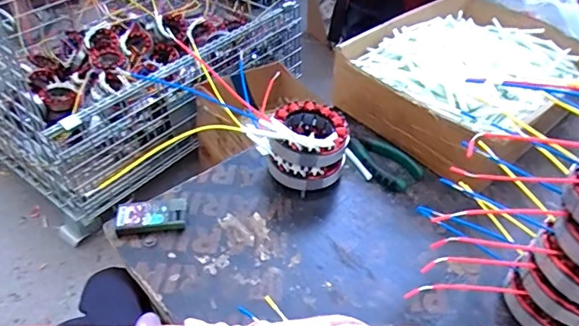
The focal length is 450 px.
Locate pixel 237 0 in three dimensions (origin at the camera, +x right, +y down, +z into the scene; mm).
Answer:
(-161, -506, 1410)

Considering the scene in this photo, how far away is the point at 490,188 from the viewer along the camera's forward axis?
51.9 centimetres

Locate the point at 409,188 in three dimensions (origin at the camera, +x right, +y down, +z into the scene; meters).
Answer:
(0.139, 0.029, 0.515)

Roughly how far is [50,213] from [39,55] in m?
0.49

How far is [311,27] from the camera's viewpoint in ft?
6.26

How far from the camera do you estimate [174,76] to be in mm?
1071

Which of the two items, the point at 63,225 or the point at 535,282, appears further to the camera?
the point at 63,225

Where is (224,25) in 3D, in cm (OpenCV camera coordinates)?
(-19.3, -41.5, 137.0)

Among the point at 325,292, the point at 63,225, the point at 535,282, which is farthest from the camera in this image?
the point at 63,225

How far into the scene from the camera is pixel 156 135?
112.0 centimetres

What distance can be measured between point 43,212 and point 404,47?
1020 mm

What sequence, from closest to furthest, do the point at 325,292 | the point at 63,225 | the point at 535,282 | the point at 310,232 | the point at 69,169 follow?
the point at 535,282 → the point at 325,292 → the point at 310,232 → the point at 69,169 → the point at 63,225

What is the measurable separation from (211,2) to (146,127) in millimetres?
573

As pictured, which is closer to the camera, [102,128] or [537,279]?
[537,279]

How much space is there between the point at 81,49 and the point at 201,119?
37.9 cm

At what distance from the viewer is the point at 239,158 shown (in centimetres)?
54.1

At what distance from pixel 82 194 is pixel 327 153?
77.3cm

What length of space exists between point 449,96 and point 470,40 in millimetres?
173

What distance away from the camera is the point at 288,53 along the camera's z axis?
136.6cm

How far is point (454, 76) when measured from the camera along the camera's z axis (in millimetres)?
518

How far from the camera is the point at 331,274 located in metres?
0.44

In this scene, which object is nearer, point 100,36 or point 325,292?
point 325,292

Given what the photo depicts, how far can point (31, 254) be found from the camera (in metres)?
1.14
